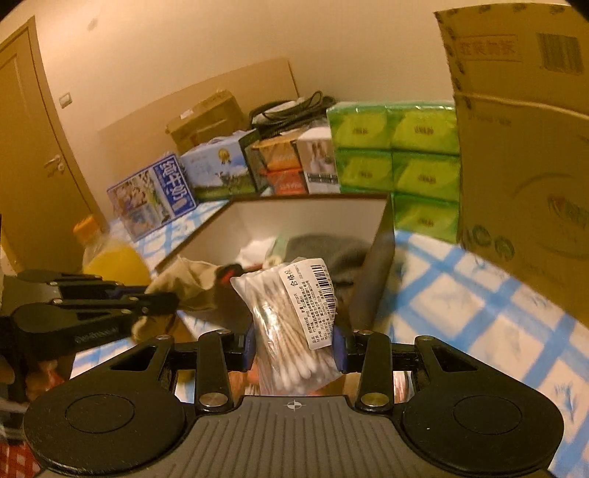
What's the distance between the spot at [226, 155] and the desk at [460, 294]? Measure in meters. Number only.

0.769

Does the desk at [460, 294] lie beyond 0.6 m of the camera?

No.

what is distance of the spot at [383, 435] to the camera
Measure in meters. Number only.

0.045

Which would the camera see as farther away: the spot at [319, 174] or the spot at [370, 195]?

spot at [319, 174]

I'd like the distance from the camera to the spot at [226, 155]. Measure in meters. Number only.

0.835

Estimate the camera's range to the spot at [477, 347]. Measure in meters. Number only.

0.284

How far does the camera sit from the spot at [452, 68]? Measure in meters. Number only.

0.269

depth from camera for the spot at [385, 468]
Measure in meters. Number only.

0.036

